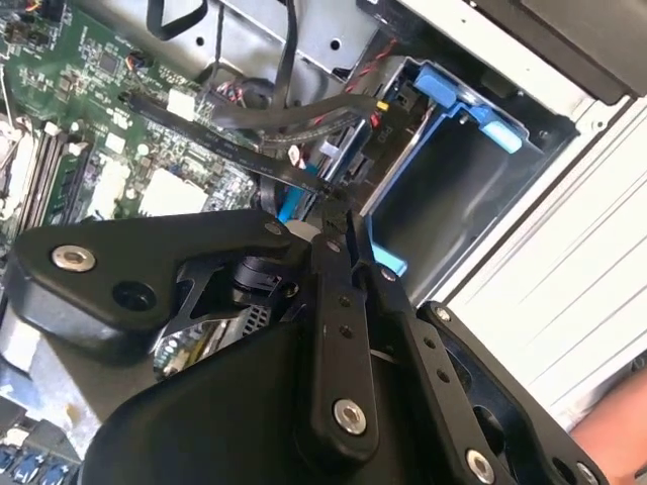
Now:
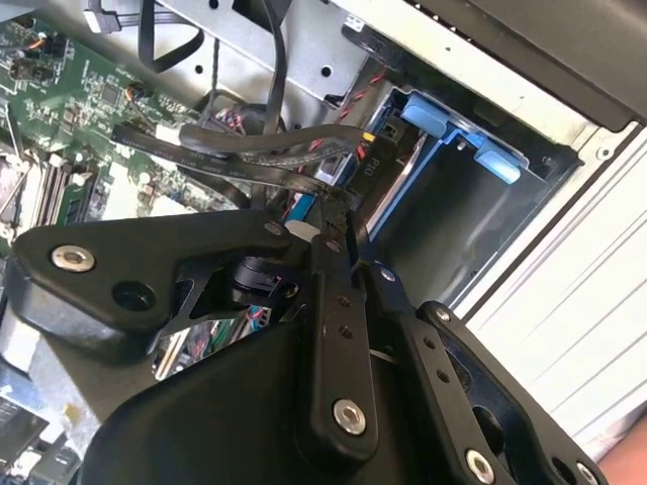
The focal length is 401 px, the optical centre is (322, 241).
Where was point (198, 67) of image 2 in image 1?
[199, 39]
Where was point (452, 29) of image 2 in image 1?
[468, 2]
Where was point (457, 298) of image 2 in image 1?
[456, 263]
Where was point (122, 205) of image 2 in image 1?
[118, 178]
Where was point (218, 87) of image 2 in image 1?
[220, 60]
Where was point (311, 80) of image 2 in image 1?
[320, 53]
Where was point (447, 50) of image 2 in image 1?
[462, 21]
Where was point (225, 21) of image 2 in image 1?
out of view
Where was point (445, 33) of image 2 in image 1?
[462, 6]
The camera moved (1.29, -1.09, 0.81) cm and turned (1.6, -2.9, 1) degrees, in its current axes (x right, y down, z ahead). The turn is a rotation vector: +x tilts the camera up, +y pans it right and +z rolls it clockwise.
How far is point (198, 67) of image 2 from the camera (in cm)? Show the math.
In image 1: (199, 39)
Lens distortion: small
With the camera's turn undone = (199, 39) rotated by (-1.6, 2.9, -1) degrees = (219, 58)
Disparity in x = 219 - 198 = 21 px
Pixels from centre = 219 - 322 = -103 px
Depth = (focal length × move right - pixels from centre × move ahead) / disparity = (401 × 1.29 - (-103) × 0.81) / 21 = (517.29 - (-83.43)) / 21 = 600.72 / 21 = 28.6 cm
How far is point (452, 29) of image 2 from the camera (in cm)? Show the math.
In image 1: (468, 2)
Lens distortion: small
With the camera's turn undone = (468, 2) rotated by (-1.6, 2.9, -1) degrees = (485, 10)
Disparity in x = 485 - 452 = 33 px
Pixels from centre = 485 - 322 = 163 px
Depth = (focal length × move right - pixels from centre × move ahead) / disparity = (401 × 1.29 - 163 × 0.81) / 33 = (517.29 - 132.03) / 33 = 385.26 / 33 = 11.7 cm
